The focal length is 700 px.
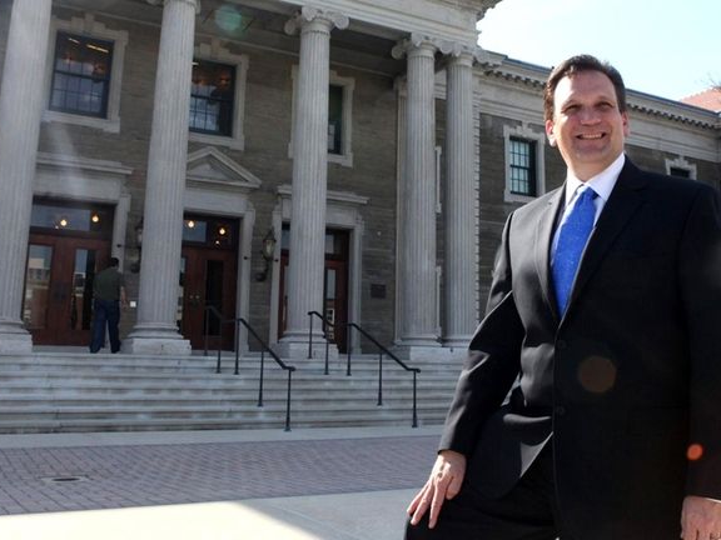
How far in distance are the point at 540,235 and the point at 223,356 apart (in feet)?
47.2

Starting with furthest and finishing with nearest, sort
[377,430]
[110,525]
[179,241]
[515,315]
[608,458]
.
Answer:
[179,241] > [377,430] > [110,525] > [515,315] > [608,458]

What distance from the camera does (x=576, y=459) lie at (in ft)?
6.63

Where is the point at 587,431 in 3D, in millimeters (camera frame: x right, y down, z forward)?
(648, 463, 2021)

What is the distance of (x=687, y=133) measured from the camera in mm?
28480

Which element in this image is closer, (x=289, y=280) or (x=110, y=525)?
(x=110, y=525)

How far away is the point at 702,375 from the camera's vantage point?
73.7 inches

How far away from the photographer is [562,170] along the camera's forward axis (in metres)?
25.0

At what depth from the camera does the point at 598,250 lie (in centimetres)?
210

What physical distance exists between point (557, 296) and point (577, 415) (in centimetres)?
38

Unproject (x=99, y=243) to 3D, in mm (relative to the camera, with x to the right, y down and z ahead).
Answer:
(-6635, -684, 17667)

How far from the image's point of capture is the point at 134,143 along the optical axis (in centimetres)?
1831

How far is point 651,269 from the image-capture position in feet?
6.66

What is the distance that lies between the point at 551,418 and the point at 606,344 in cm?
29

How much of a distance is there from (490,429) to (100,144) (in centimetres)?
1753

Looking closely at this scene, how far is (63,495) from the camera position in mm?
6154

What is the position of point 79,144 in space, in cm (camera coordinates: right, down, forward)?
(-713, -319, 1762)

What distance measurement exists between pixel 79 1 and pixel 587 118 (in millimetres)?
18484

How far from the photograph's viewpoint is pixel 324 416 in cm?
1266

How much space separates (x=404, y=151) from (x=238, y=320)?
358 inches

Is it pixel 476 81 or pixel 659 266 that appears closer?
pixel 659 266

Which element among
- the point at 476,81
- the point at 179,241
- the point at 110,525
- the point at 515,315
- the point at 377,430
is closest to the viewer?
the point at 515,315

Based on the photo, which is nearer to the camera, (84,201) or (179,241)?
(179,241)
